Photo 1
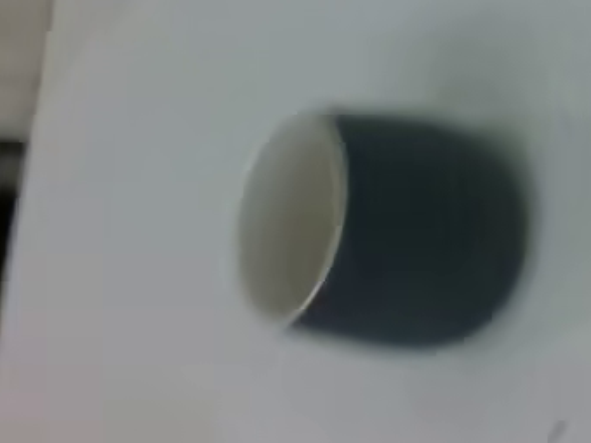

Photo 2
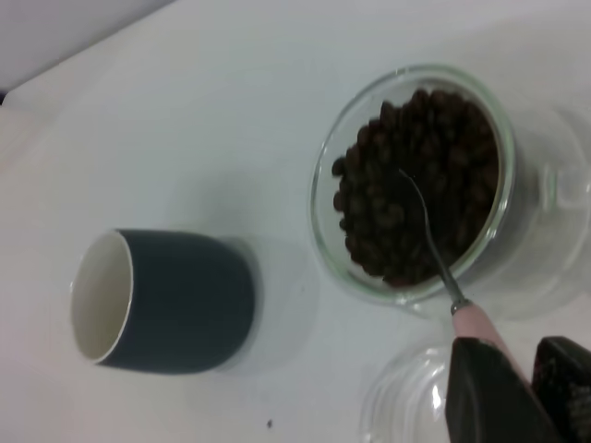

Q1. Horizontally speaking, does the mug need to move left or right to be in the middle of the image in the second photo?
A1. Right

